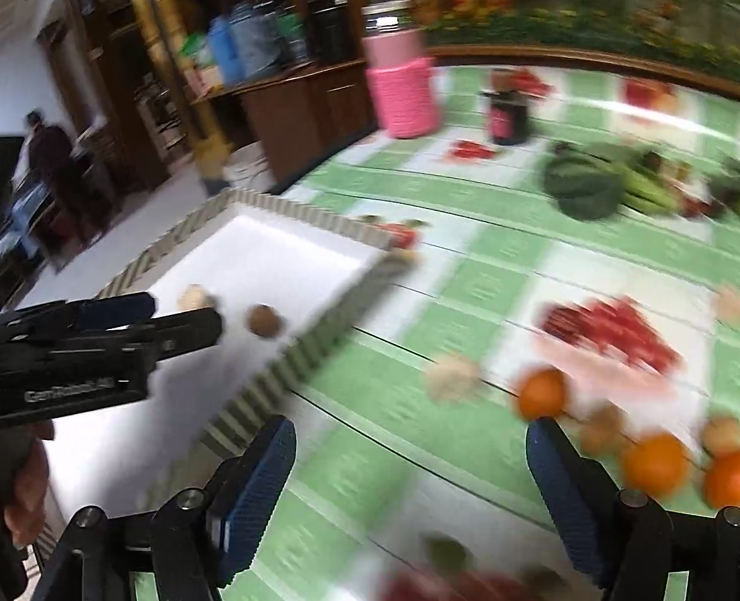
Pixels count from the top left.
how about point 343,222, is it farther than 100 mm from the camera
yes

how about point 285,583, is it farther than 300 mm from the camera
no

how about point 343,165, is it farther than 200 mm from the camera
yes

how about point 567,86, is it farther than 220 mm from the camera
yes

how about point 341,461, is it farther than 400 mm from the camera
no

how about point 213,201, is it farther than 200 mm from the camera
yes

